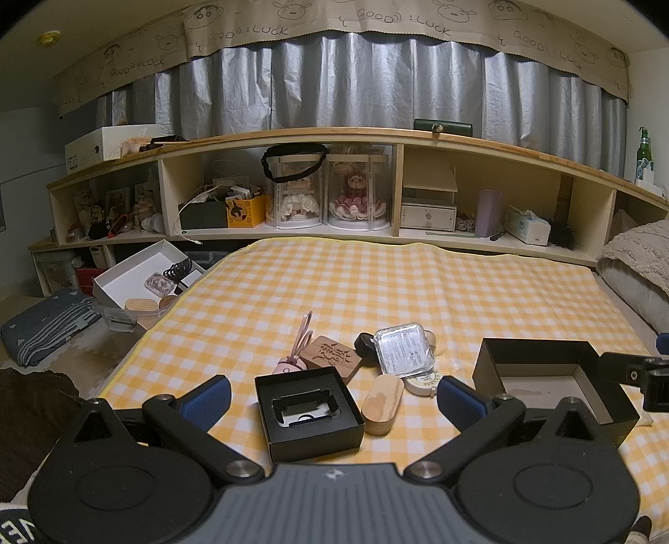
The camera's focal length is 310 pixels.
**Question:** Which is the far one, the wooden oval case or the spot at x=374, y=358? Answer 'skip' if you can't see it.
**Answer:** The spot at x=374, y=358.

**Question:** please estimate depth for the black disc at x=365, y=343
Write numbers in words. Answer 'skip' if you can't see it.
**Answer:** Forty-three centimetres.

**Question:** Depth to the spot at x=283, y=349, please. Write numbers in words.
**Answer:** Forty-five centimetres.

